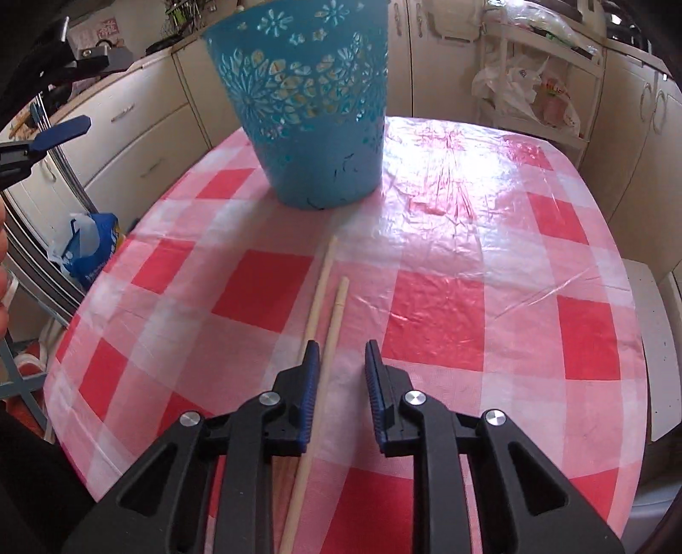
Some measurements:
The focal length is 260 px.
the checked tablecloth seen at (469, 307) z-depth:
13.7 centimeters
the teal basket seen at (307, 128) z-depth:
14.0 centimeters
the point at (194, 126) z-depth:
107.0 centimeters
